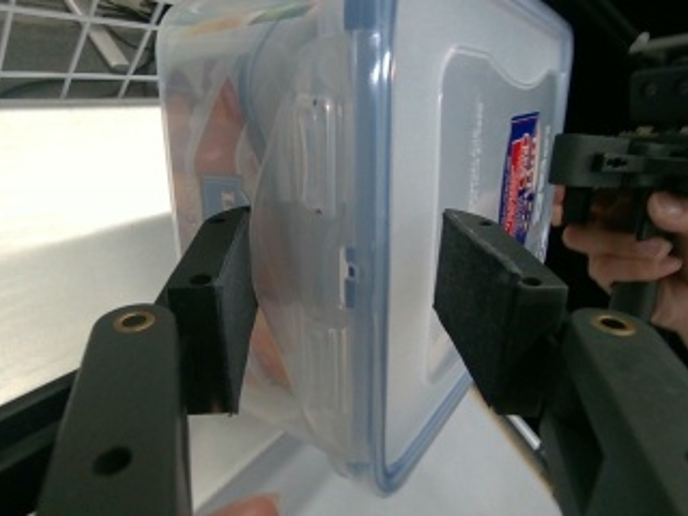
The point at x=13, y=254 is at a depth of 313 mm.
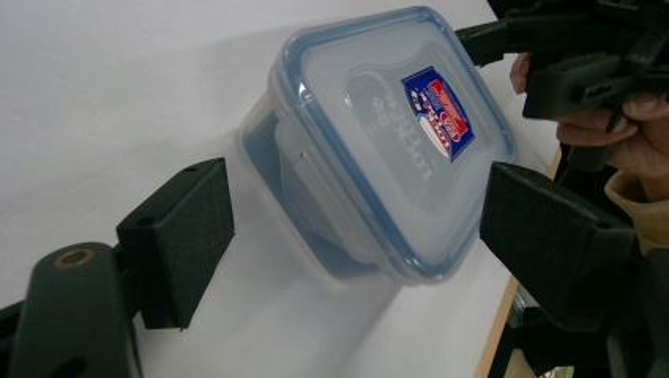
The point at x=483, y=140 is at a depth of 157 mm.
